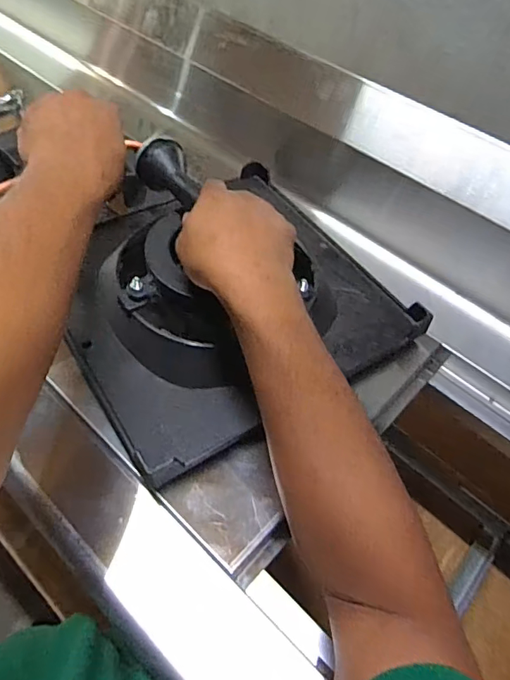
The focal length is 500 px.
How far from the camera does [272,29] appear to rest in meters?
1.322

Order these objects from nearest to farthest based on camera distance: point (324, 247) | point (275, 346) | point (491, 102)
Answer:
1. point (275, 346)
2. point (324, 247)
3. point (491, 102)

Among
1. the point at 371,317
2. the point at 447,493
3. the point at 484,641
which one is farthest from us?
the point at 447,493

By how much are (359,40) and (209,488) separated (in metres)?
1.219

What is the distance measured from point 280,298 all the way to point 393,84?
43.26 inches

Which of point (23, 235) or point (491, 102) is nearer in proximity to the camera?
point (23, 235)

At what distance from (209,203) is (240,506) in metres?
0.236

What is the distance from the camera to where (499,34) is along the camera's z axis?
1002 mm

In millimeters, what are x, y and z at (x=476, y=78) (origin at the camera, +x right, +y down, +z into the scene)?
(476, -562, 1069)

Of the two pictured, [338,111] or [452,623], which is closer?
[452,623]

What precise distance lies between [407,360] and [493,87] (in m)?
0.888

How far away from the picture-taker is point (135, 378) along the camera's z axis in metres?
0.429

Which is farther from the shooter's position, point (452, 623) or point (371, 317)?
point (371, 317)

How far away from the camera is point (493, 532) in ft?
2.281

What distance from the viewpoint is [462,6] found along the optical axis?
3.350 feet

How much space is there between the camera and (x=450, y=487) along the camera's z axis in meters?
0.735

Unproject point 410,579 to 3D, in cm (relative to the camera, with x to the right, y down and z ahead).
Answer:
(9.4, 14.5, 30.0)

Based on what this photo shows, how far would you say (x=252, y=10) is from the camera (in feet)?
4.361

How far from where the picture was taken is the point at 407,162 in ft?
1.661

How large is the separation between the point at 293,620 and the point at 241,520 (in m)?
0.099

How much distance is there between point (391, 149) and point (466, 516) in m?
0.519

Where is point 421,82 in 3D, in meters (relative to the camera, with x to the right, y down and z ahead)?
(0.387, -0.599, 1.157)

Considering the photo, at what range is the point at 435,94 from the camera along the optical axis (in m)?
1.146
